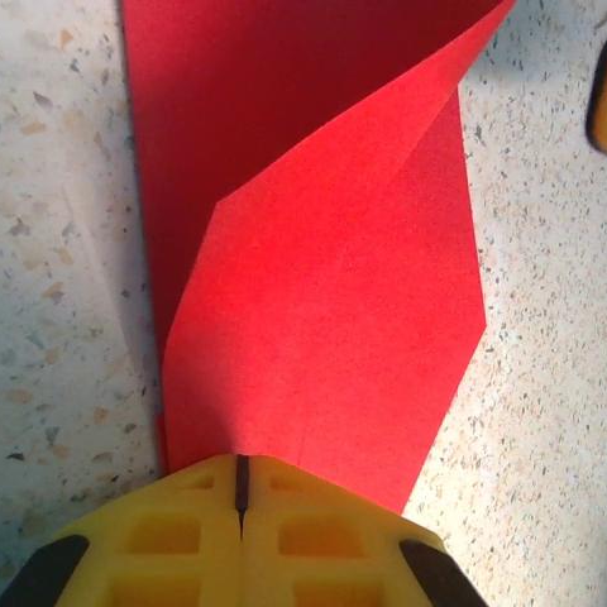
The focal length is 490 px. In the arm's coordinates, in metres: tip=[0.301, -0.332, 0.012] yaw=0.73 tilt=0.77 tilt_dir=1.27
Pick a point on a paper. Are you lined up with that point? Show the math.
Paper: at (337, 291)
Spot straight below the gripper: (230, 477)
Gap right in the picture ≈ 0.027 m
Gap up in the picture ≈ 0.035 m
Picture right, in the arm's axes = (cos(yaw), sin(yaw)) = (cos(0.73), sin(0.73)) = (0.745, 0.667)
Picture up, in the arm's axes = (-sin(yaw), cos(yaw)) = (-0.667, 0.745)
Move = gap right * picture right + gap up * picture up = 0.027 * (0.745, 0.667) + 0.035 * (-0.667, 0.745) = (-0.003, 0.044) m
Goal = tip + move = (0.301, -0.332) + (-0.003, 0.044) = (0.298, -0.288) m
Distance to move = sqrt((-0.003)^2 + 0.044^2) = 0.044 m
Lined up (within 0.02 m)? 0.044 >= 0.02, so no
